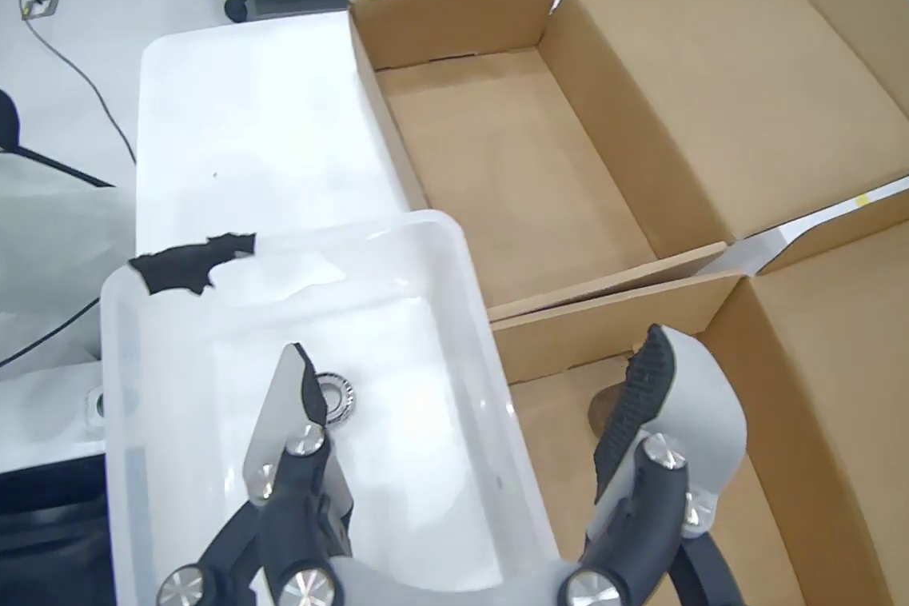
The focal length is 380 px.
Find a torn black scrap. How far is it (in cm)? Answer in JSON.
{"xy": [190, 262], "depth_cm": 20.3}
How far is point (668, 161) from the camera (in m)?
0.31
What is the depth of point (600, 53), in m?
0.34
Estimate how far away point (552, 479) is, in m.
0.28
